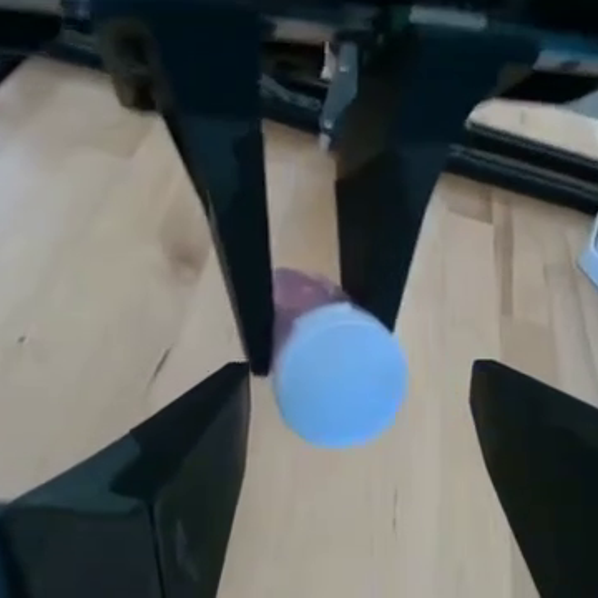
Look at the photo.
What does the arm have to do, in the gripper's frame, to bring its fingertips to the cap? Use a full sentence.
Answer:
Relative to the jaws and in their own frame, the cap is 0.6 cm to the left, 0.5 cm up and 0.5 cm back.
